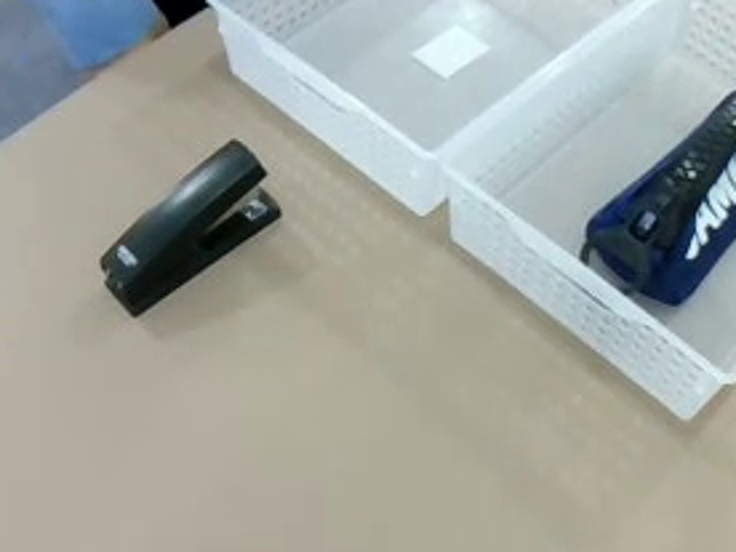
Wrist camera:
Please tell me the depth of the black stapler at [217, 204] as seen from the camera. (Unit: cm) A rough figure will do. Around 57 centimetres
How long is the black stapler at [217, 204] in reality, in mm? Around 116 millimetres
